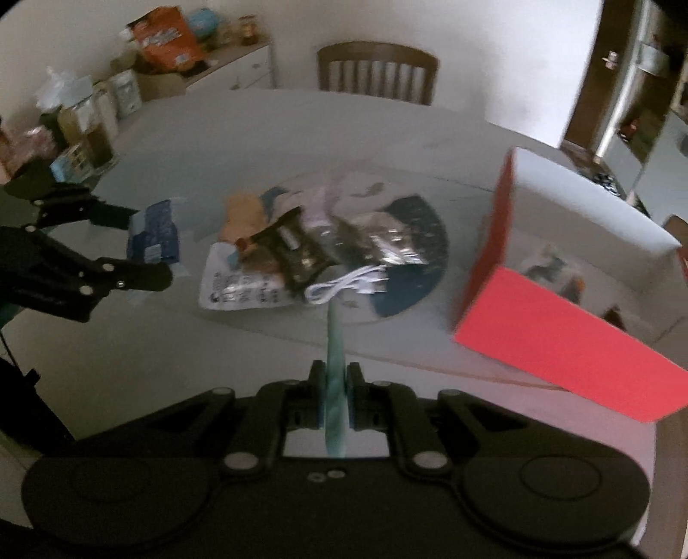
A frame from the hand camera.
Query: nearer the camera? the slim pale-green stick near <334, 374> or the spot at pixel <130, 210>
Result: slim pale-green stick near <334, 374>
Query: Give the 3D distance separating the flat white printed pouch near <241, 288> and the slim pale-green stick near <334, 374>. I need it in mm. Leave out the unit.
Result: 181
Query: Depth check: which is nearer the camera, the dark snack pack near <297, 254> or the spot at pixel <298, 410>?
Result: spot at pixel <298, 410>
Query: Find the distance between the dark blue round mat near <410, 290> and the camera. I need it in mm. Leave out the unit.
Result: 318
